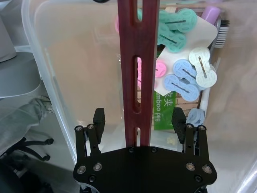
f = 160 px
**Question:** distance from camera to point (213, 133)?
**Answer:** 11.7 inches

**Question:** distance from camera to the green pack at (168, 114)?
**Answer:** 10.5 inches

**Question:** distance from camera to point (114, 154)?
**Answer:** 4.7 inches

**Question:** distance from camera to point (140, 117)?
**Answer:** 4.7 inches

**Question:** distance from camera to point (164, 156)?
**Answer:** 4.6 inches

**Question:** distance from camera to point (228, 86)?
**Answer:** 9.5 inches

